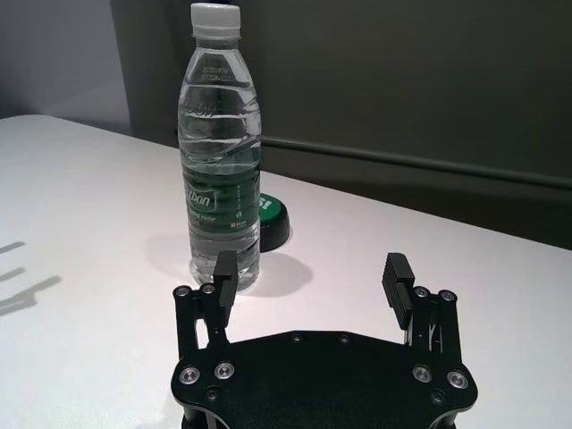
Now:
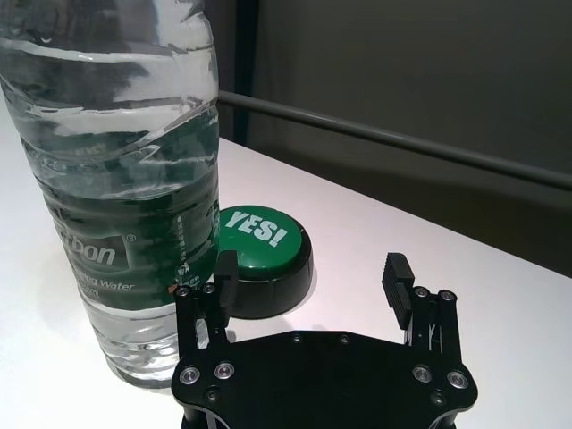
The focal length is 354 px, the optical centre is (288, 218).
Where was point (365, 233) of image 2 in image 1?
[327, 205]
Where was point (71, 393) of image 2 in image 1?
[162, 292]
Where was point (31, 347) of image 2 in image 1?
[131, 275]
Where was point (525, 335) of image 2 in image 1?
[429, 248]
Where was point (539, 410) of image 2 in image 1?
[431, 280]
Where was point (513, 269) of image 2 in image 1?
[426, 216]
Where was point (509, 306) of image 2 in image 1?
[421, 235]
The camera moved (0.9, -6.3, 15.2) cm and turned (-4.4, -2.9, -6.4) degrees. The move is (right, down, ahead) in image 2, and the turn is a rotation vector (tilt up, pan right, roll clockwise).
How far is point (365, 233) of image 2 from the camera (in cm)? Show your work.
In image 1: (327, 205)
Lens distortion: small
Without the rotation = (327, 205) rotated by (4.4, 2.9, 6.4) degrees = (348, 183)
Disparity in y = 183 - 233 = -50 px
Pixels from centre = 183 - 218 = -35 px
Depth = (focal length * move down - pixels from centre * move ahead) / disparity = (354 * (-6.3) - (-35) * 15.2) / (-50) = (-2230.2 - (-532)) / (-50) = -1698.2 / (-50) = 34.0 cm
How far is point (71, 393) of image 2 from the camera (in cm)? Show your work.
In image 1: (162, 292)
Lens distortion: small
Without the rotation = (162, 292) rotated by (4.4, 2.9, 6.4) degrees = (177, 250)
Disparity in y = 250 - 393 = -143 px
Pixels from centre = 250 - 218 = 32 px
Depth = (focal length * move down - pixels from centre * move ahead) / disparity = (354 * (-6.3) - 32 * 15.2) / (-143) = (-2230.2 - 486.4) / (-143) = -2716.6 / (-143) = 19.0 cm
